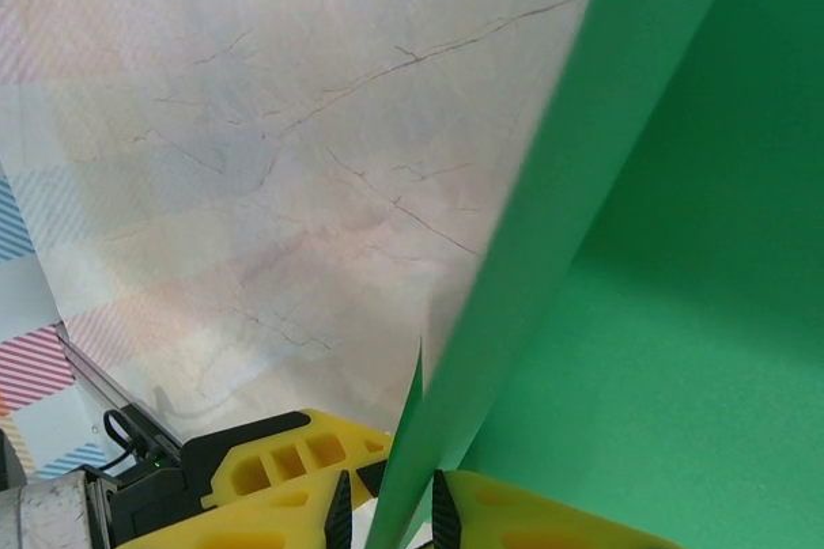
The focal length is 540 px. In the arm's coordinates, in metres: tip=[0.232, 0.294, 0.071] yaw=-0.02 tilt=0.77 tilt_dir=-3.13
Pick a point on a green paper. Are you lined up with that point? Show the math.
Green paper: pixel (662, 405)
Where the gripper would land if lowered straight down: (554, 361)
Error right in the picture ~ 0.025 m
Error up in the picture ~ 0.000 m
Picture right, in the arm's axes = (cos(yaw), sin(yaw)) = (cos(-0.02), sin(-0.02)) = (1.000, -0.020)
Picture up, in the arm's axes = (-sin(yaw), cos(yaw)) = (0.020, 1.000)
Move = error right * picture right + error up * picture up = 0.025 * (1.000, -0.020) + 0.000 * (0.020, 1.000) = (0.025, -0.001) m
Target = tip + move = (0.232, 0.294) + (0.025, -0.001) = (0.257, 0.293) m
Distance to move = sqrt(0.025**2 + (-0.001)**2) = 0.025 m
Lined up (within 0.02 m)? 0.025 >= 0.02, so no
